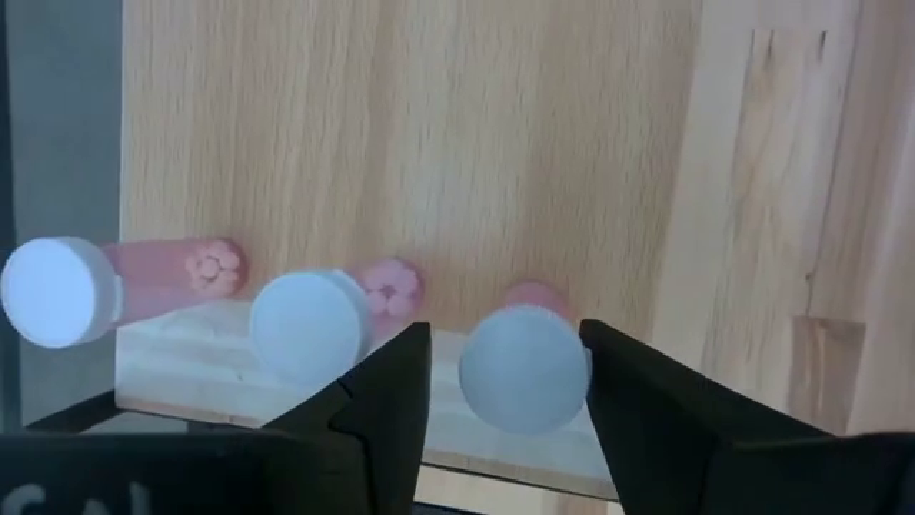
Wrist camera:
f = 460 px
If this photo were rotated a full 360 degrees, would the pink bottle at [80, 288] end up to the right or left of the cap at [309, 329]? left
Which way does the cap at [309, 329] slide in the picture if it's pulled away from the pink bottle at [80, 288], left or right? right
